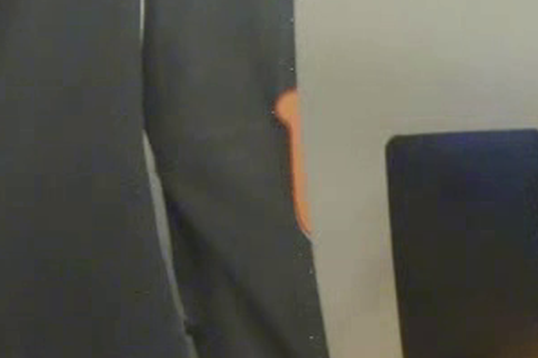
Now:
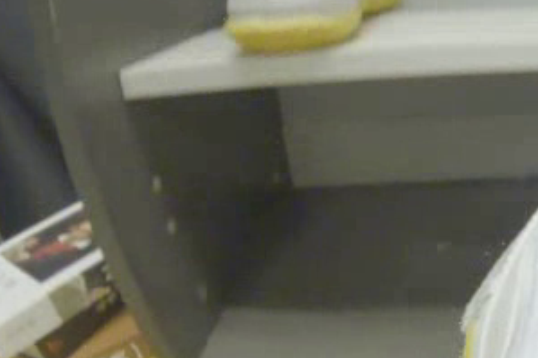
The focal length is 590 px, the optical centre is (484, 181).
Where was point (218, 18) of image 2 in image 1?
out of view
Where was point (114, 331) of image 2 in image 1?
out of view
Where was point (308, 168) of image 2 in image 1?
out of view
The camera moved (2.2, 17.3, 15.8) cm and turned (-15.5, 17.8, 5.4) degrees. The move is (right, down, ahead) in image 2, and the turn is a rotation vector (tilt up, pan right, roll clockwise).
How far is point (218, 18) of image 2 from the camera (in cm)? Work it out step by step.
Same point in image 1: out of view, so can't triangulate
Depth by eye ≈ 37.6 cm
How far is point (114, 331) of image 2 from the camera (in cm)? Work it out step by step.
Same point in image 1: out of view, so can't triangulate
Depth by eye ≈ 46.1 cm
